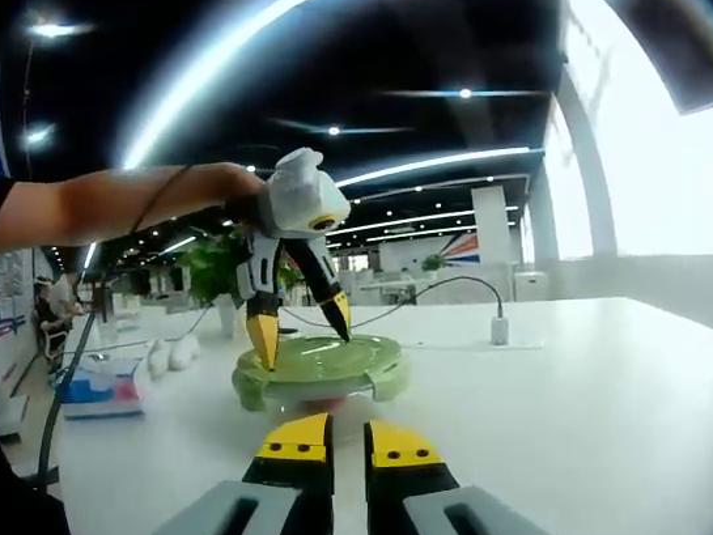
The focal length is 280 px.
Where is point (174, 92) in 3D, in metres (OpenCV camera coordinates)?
(-1.876, -1.858, 1.972)

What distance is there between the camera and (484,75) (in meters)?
2.220

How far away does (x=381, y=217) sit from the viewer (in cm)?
527.3

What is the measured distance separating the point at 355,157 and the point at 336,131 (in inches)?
28.51

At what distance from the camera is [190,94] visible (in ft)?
6.955

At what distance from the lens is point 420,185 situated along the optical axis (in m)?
4.817

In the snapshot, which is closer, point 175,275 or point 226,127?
point 226,127

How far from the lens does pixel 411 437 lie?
0.279 feet

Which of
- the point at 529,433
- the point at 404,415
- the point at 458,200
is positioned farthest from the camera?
the point at 458,200

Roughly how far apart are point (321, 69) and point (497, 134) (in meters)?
2.565

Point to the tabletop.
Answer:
(608,398)

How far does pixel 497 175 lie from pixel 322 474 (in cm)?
537.0

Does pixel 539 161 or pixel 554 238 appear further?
pixel 539 161

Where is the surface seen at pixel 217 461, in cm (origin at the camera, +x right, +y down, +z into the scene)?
(-12.1, 16.3, 17.2)

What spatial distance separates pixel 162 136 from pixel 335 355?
379.4 centimetres

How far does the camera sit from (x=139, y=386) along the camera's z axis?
242mm

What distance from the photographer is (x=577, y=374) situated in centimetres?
25.3

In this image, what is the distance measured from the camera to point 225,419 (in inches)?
9.86
